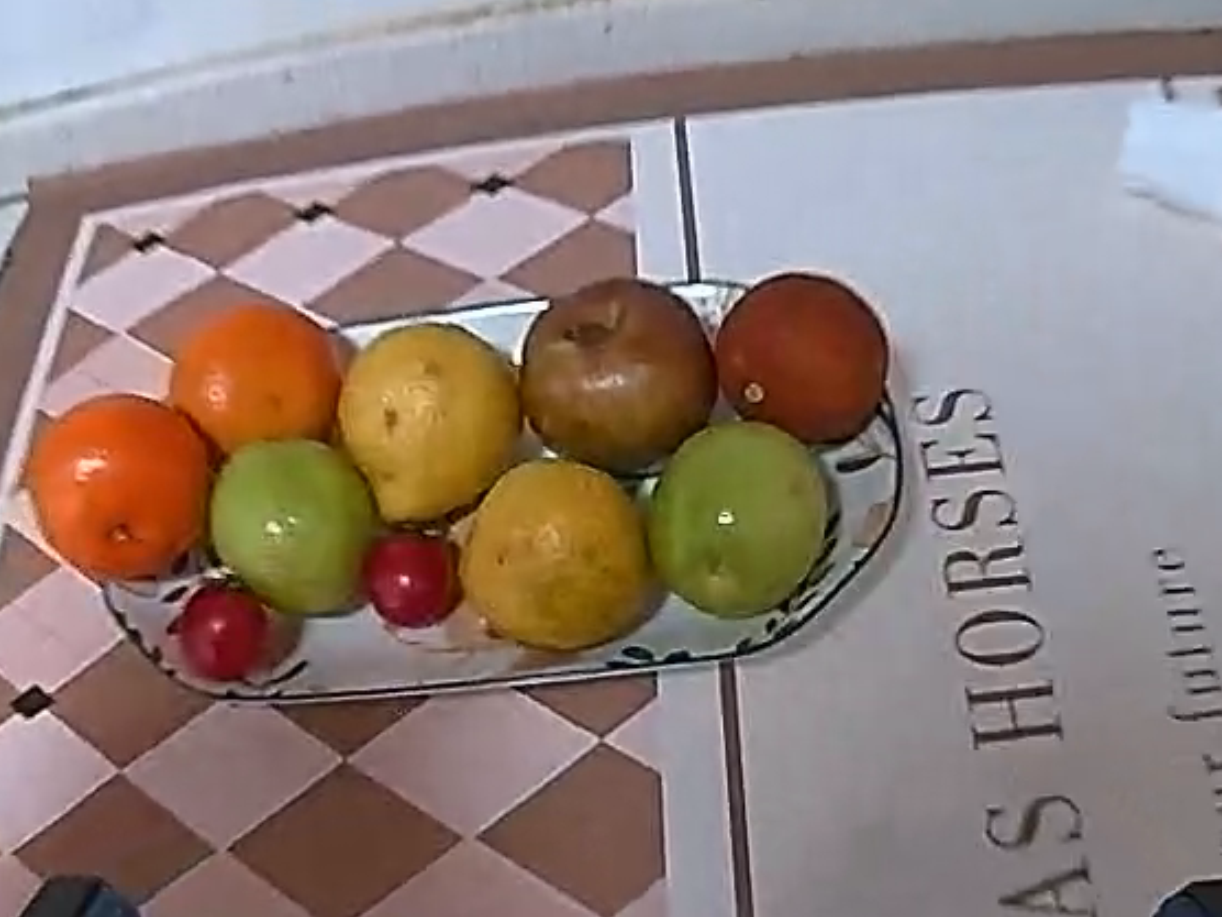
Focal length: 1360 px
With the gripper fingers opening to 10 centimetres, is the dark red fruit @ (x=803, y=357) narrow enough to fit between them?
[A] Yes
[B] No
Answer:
[A]
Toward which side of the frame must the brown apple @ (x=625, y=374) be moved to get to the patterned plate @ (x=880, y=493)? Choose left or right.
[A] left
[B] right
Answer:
[B]
